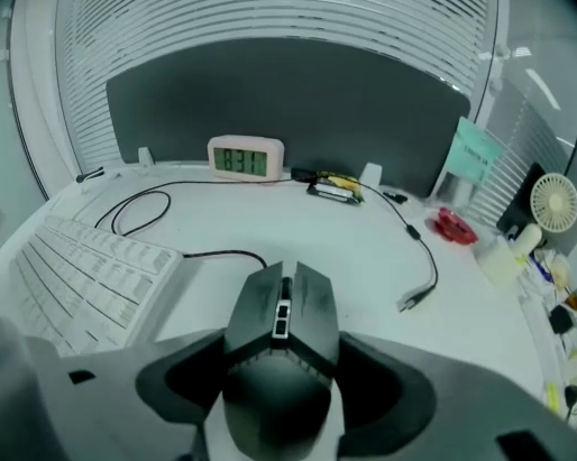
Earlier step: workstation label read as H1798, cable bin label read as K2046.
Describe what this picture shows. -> A gripper reaches over a white desk with a keyboard, a digital clock, black cables and a small fan, in front of a dark panel and window blinds.
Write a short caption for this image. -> Gripper over a white office desk
How far is the spot at <365, 264> from where the picture was taken? -> 17.8 centimetres
The spot near <280, 329>: more than 5.3 centimetres from the lens or not? Yes or no? -> yes
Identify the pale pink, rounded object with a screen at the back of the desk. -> It is a digital clock.
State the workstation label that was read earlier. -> H1798
What depth does the camera see the spot at <412, 228> at? -> 23.3 centimetres
